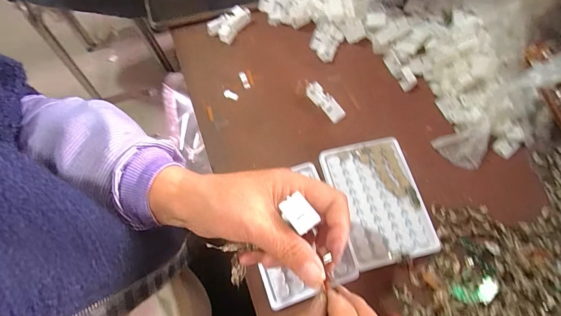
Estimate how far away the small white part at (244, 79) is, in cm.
41.4
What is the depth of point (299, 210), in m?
0.232
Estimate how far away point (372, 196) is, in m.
0.343
